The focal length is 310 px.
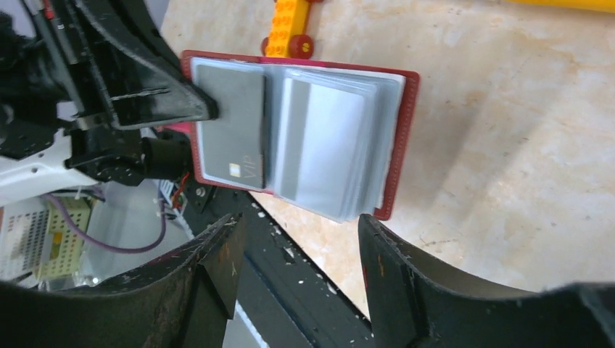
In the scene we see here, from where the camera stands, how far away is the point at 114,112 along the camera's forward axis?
0.230 m

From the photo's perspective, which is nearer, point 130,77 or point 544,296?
point 544,296

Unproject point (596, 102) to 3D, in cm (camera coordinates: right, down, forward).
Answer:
(18.2, -4.6, 19.5)

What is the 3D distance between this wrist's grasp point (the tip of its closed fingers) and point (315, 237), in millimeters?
190

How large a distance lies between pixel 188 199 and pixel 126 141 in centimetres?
12.8

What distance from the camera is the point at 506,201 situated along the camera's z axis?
22.3 cm

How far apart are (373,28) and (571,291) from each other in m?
0.312

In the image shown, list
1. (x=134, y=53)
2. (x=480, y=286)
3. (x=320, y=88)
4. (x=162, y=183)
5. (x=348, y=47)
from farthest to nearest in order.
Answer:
1. (x=162, y=183)
2. (x=348, y=47)
3. (x=134, y=53)
4. (x=320, y=88)
5. (x=480, y=286)

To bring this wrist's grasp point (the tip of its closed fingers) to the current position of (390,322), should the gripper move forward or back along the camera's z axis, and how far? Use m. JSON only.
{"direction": "back", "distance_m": 0.058}

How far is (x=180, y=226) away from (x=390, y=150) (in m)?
0.409

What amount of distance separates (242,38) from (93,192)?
1.874 feet

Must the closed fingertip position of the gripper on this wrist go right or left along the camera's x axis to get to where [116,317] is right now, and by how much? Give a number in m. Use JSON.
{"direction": "left", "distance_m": 0.026}

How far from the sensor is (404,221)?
27.1cm

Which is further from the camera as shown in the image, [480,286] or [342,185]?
[342,185]

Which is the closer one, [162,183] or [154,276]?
[154,276]

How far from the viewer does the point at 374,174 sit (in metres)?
0.205

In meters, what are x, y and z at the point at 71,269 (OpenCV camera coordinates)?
(-0.613, 0.242, 0.804)

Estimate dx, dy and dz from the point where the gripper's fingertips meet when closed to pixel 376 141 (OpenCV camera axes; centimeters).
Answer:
(4.6, -4.2, 4.4)

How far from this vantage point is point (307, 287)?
13.08 inches

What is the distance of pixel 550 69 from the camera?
211 mm

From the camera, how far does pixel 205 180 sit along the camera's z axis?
257mm

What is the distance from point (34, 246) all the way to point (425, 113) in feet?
2.994

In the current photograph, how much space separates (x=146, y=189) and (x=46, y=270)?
1.443 feet

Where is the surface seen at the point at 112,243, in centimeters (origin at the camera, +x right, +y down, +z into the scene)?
(-42.6, 14.6, 67.9)

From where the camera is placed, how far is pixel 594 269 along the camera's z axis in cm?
19.2

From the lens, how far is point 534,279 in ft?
0.689

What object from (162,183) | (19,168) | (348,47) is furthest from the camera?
(162,183)
